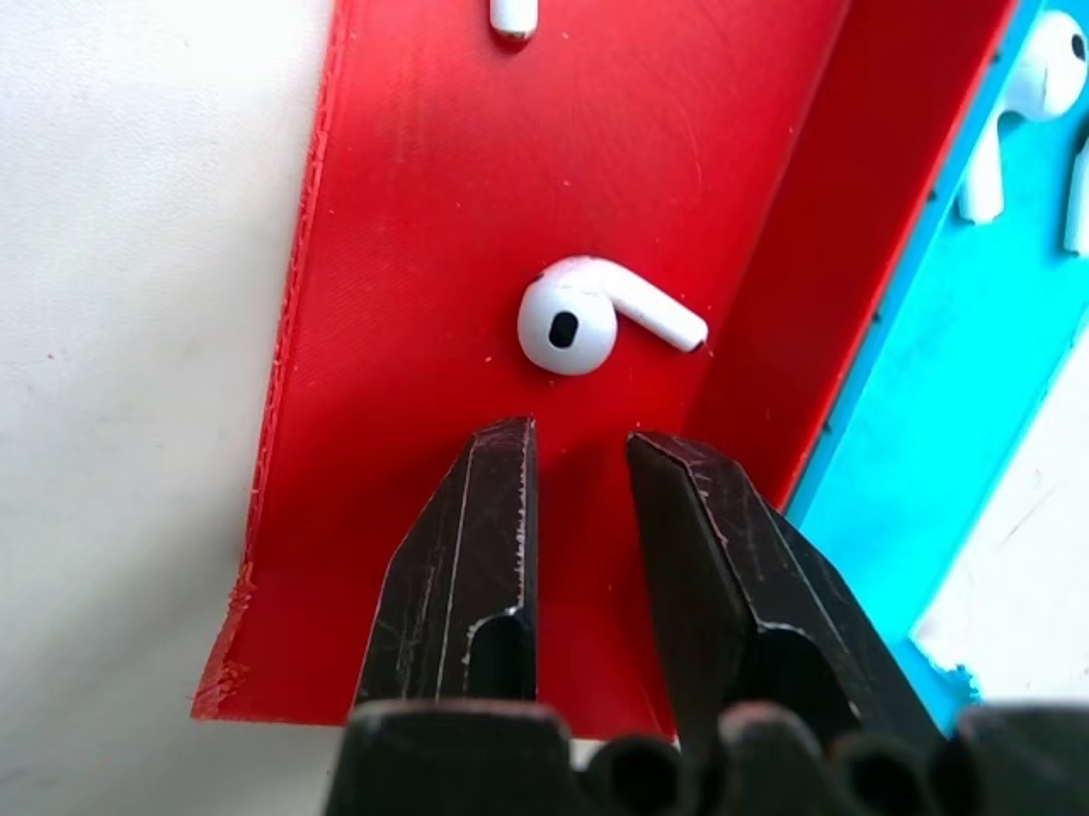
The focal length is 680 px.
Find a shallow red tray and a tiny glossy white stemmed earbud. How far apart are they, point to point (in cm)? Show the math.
Shallow red tray: pixel (630, 140), depth ≈ 9.5 cm
Tiny glossy white stemmed earbud: pixel (569, 310), depth ≈ 9.2 cm
Offset across the image ≈ 2.6 cm
Depth offset = 9.5 - 9.2 = 0.3 cm
Distance = √(offset across the image² + depth offset²) = √(2.6² + 0.3²) = 2.6 cm
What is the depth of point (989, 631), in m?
0.16
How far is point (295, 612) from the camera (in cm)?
10.0
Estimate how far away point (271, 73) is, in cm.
8.7
